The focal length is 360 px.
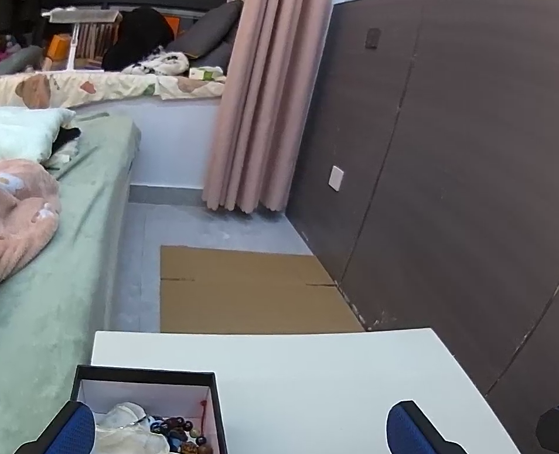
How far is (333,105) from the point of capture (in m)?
1.54

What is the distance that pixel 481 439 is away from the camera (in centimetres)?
29.8

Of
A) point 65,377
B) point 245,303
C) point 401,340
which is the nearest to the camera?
point 65,377

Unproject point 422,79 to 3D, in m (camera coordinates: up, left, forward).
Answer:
(0.477, -0.451, 1.009)

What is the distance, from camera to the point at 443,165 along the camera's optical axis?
92.4cm

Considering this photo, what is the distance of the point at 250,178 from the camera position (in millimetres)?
1675

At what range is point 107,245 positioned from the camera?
55.9 cm

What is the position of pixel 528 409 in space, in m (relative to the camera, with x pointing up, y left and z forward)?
(-0.341, -0.542, 0.555)

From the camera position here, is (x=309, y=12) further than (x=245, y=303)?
Yes

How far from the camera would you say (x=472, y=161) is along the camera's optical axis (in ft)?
2.71

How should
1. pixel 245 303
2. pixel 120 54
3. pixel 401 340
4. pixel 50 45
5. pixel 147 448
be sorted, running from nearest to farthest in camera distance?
pixel 147 448 < pixel 401 340 < pixel 245 303 < pixel 50 45 < pixel 120 54

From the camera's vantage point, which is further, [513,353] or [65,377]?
[513,353]

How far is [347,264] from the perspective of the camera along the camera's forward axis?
1.33 metres

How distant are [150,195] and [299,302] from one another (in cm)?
94.8

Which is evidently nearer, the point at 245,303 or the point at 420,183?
the point at 420,183

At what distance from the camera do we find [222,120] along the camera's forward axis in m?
1.54

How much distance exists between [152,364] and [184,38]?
6.253ft

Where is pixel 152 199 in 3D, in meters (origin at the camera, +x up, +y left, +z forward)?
(0.152, 0.626, 1.721)

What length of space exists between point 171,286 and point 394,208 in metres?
0.77

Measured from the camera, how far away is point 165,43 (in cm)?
186.9

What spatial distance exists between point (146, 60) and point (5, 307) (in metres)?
1.70

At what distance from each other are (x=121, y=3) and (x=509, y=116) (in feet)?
7.72

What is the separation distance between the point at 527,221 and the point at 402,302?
47.7 cm
